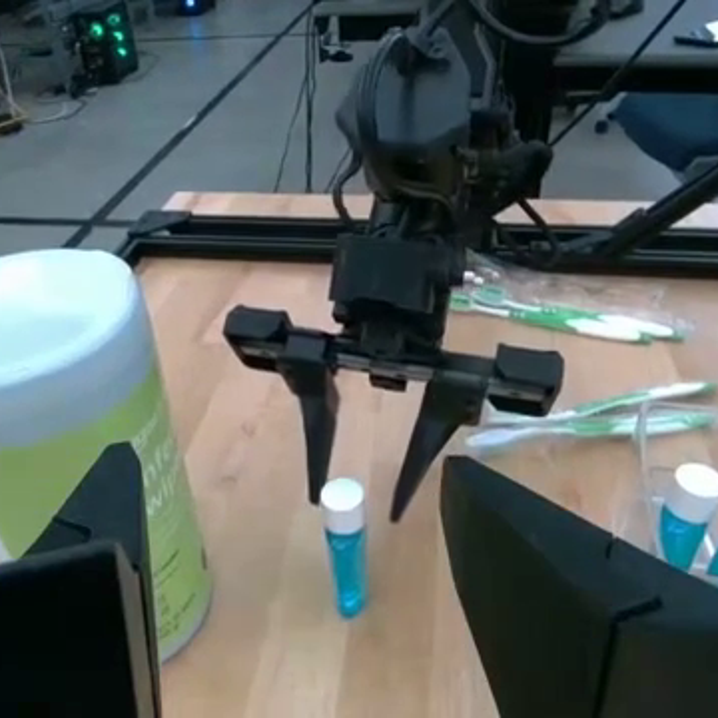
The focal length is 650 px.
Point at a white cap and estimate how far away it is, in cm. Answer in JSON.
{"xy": [344, 489], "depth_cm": 33.5}
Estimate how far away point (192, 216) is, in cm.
77.8
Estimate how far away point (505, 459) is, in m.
0.46
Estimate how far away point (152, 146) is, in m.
3.47
